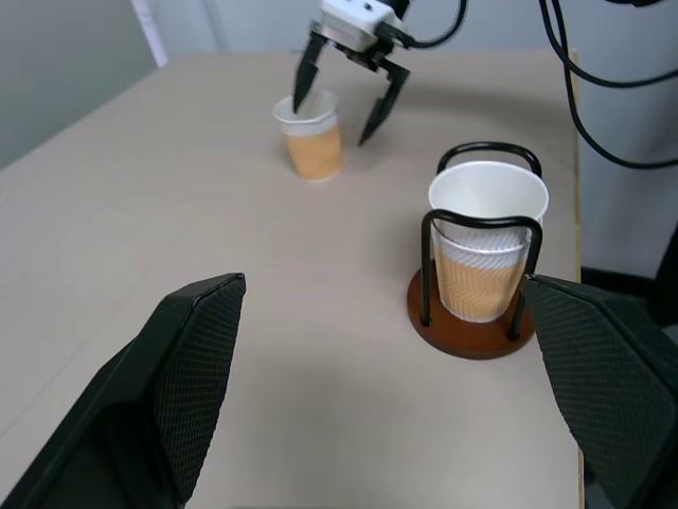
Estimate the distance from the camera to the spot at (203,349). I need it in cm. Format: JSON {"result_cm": 8}
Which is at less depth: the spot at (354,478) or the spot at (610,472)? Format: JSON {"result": "spot at (610,472)"}
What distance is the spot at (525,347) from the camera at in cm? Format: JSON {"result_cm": 30}
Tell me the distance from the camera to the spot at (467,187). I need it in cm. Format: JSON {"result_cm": 29}
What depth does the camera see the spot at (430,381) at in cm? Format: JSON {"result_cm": 30}
